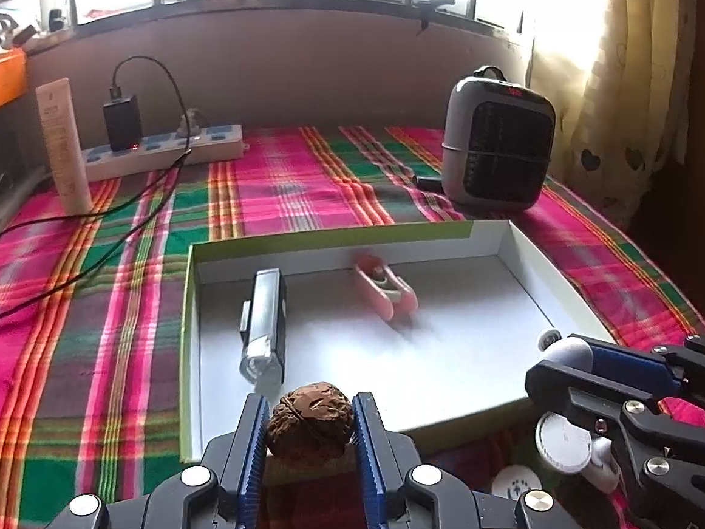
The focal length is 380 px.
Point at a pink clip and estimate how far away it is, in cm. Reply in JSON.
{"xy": [385, 291], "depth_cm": 22.9}
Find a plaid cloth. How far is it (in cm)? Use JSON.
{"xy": [44, 409], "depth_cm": 17.4}
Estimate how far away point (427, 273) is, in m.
0.265
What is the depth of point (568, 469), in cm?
12.5
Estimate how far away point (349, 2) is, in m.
0.457
